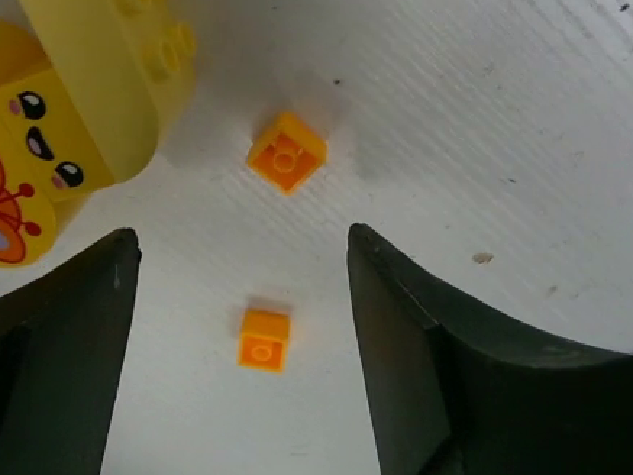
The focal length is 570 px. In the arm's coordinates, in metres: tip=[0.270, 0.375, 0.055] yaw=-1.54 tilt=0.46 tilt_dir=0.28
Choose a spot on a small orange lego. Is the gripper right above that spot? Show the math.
Small orange lego: at (286, 154)
Where the gripper would land: (255, 193)
Gap right in the picture: about 0.011 m
Gap up in the picture: about 0.018 m
Picture right, in the arm's axes = (cos(yaw), sin(yaw)) = (cos(-1.54), sin(-1.54)) = (0.031, -1.000)
Picture up, in the arm's axes = (-sin(yaw), cos(yaw)) = (1.000, 0.031)
Move = gap right * picture right + gap up * picture up = 0.011 * (0.031, -1.000) + 0.018 * (1.000, 0.031) = (0.018, -0.010) m
New position = tip + move = (0.270, 0.375) + (0.018, -0.010) = (0.288, 0.365) m
Distance to move = sqrt(0.018^2 + (-0.010)^2) = 0.021 m
Lined up (within 0.02 m)? 0.021 >= 0.02, so no
